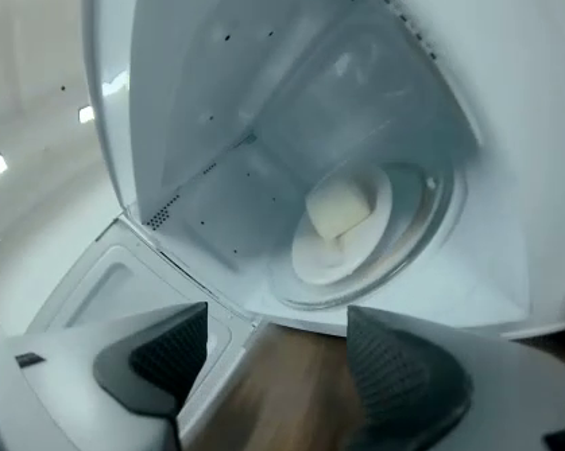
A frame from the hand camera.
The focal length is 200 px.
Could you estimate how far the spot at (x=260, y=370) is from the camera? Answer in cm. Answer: 23.2 centimetres
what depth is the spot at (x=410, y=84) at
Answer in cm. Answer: 19.5 centimetres
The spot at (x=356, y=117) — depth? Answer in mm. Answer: 272 millimetres
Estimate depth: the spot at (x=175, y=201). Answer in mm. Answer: 257 millimetres
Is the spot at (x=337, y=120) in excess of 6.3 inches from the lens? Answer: yes
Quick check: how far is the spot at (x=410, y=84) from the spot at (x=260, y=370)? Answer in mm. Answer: 407 millimetres
